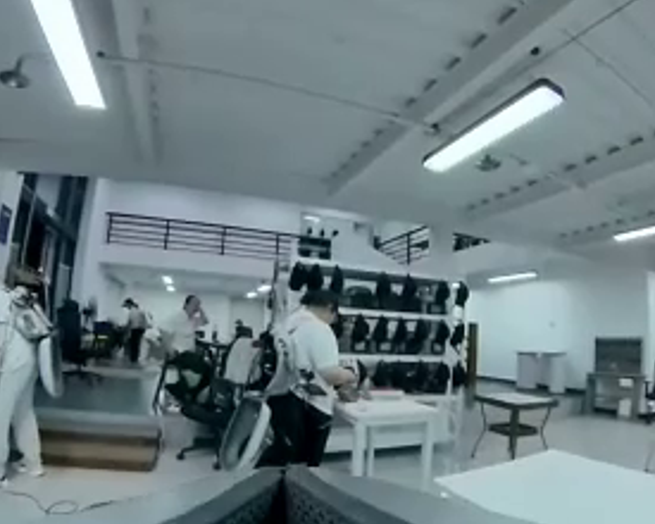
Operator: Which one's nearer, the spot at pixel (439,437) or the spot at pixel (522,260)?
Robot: The spot at pixel (439,437).
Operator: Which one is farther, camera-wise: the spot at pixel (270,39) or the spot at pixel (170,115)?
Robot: The spot at pixel (170,115).
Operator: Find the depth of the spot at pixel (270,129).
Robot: Around 3.09 m.
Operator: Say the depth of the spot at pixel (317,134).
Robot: Around 3.15 m.
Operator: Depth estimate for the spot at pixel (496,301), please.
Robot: Around 5.57 m.
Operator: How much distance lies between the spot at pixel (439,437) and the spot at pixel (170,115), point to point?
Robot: Around 4.22 m.
